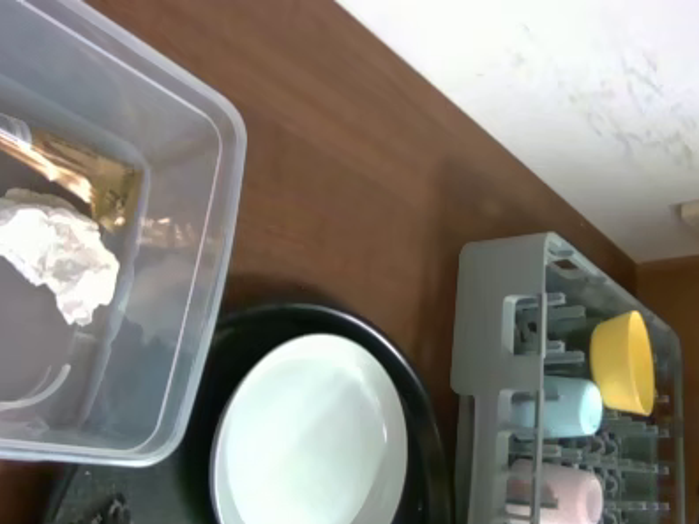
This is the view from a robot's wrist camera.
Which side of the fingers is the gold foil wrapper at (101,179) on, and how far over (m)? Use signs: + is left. +0.17
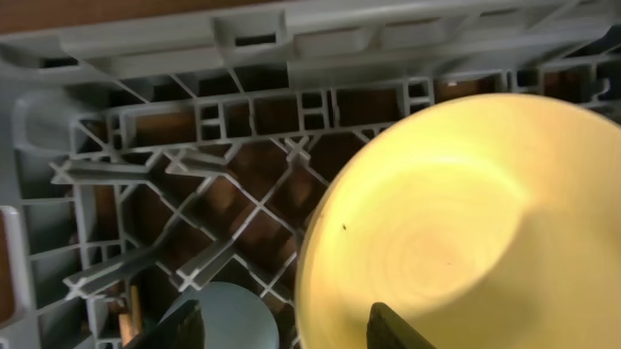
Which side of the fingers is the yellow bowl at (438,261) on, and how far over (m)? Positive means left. -0.07
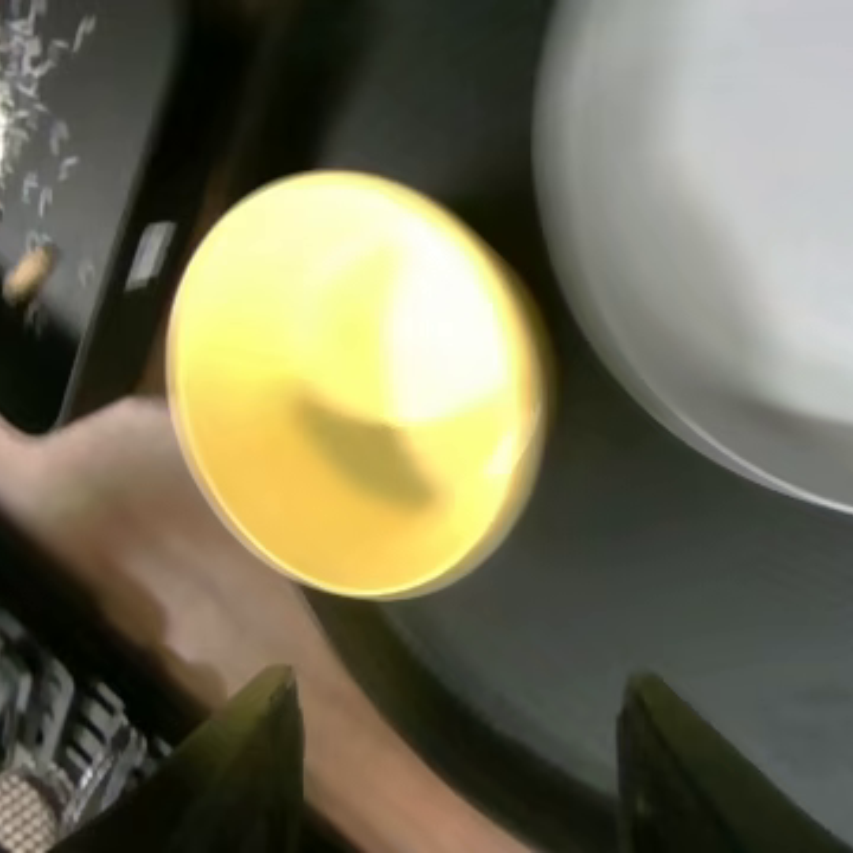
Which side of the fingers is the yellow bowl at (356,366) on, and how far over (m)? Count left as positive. +0.03
